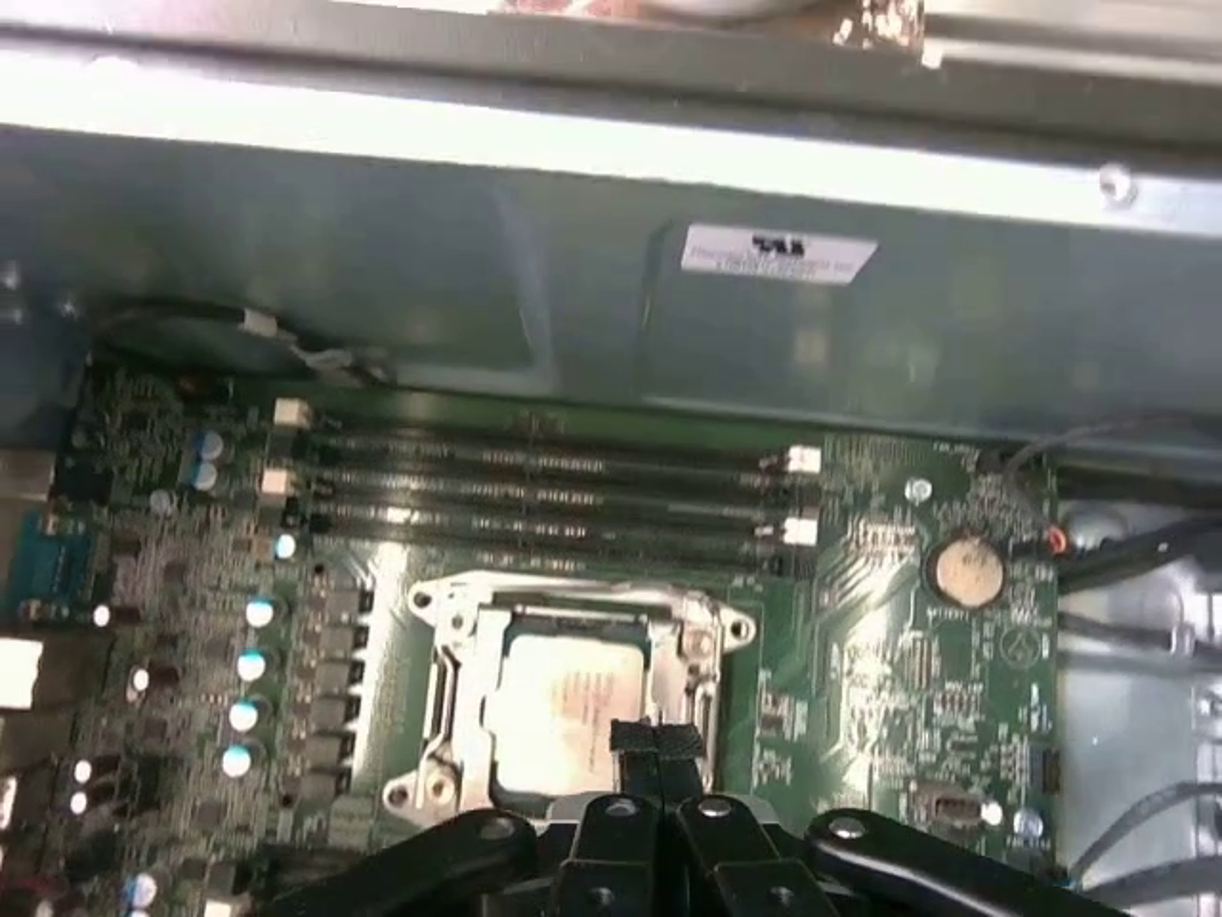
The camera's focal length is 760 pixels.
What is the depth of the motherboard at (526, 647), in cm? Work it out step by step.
Physical span ~ 28.9 cm
Endpoints: (32, 639), (1053, 657)
Apparent span = sqrt((1053 - 32)**2 + (657 - 639)**2) = 1021 px
Depth = focal length * physical span / apparent span = 760 * 28.9 / 1021 = 21.5 cm
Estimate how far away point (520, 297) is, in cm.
15.6
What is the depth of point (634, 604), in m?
0.224
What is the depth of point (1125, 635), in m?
0.243
